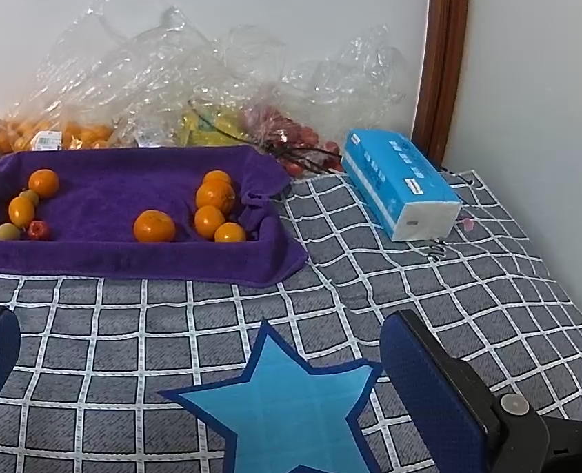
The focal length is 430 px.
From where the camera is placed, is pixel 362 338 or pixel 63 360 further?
pixel 362 338

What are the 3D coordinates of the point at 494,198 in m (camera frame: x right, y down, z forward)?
(0.310, -0.048, 0.592)

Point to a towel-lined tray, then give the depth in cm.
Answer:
(123, 260), 37.4 cm

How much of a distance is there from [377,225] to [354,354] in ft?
0.607

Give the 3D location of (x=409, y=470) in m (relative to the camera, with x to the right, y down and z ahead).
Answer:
(0.091, 0.165, 0.262)

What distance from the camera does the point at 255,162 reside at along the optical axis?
521 millimetres

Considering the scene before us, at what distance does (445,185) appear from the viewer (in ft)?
1.539

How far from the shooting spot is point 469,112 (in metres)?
0.665

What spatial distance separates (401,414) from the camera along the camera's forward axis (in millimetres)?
294

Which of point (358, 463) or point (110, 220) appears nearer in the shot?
point (358, 463)

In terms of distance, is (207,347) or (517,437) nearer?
(517,437)

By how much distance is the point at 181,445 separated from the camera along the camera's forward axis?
0.849 ft

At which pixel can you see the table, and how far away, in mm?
[123,340], 326 mm

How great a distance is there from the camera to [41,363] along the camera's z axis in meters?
0.289

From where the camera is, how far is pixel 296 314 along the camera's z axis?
1.195 feet

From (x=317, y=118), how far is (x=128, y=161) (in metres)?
0.285

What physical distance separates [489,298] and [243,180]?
0.311m

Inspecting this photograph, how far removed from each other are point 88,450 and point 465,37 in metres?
0.757

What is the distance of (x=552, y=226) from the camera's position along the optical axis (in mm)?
504
